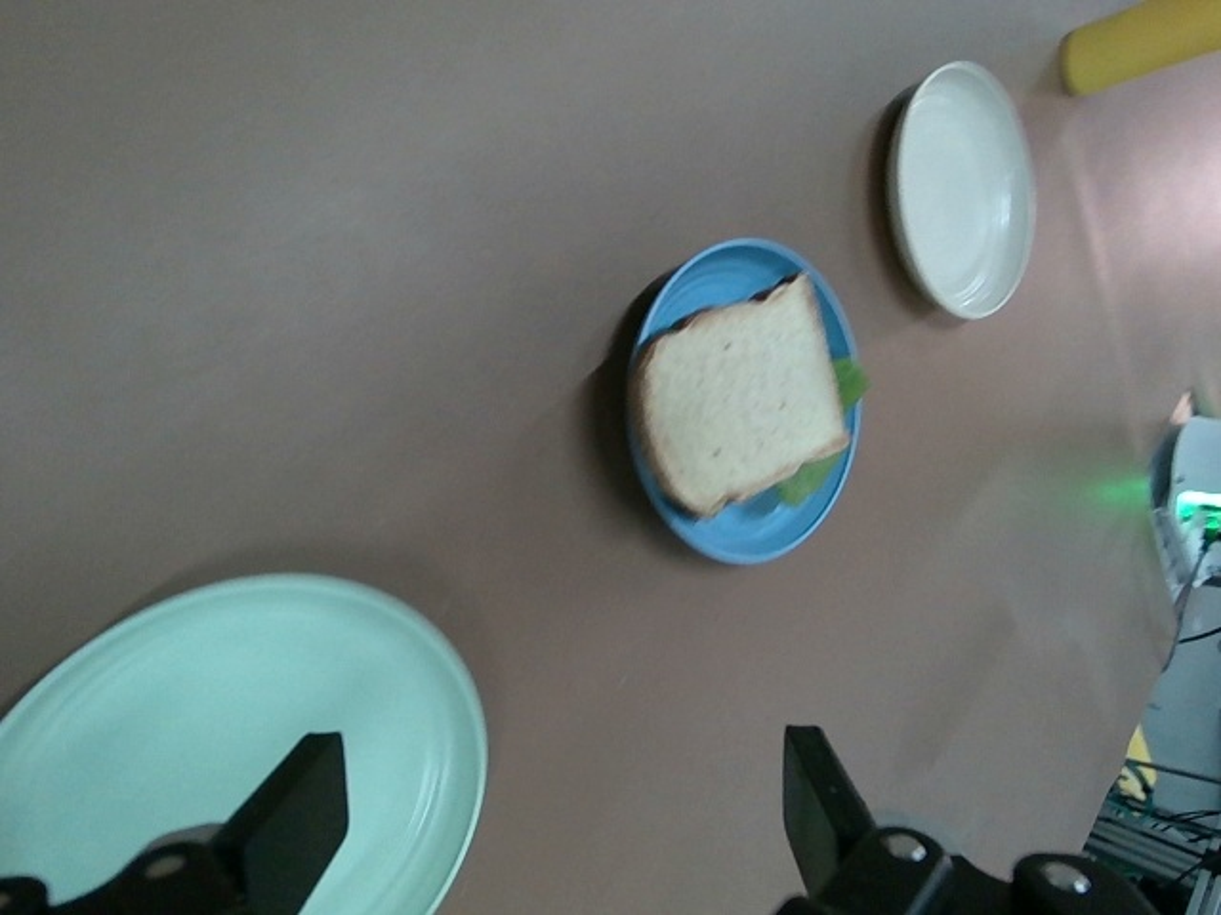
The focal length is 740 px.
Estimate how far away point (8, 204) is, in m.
0.266
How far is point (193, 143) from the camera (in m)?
0.298
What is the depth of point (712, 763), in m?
0.487
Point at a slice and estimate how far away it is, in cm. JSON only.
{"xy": [735, 399], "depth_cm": 40.7}
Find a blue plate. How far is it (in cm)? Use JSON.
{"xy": [760, 528], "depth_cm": 48.6}
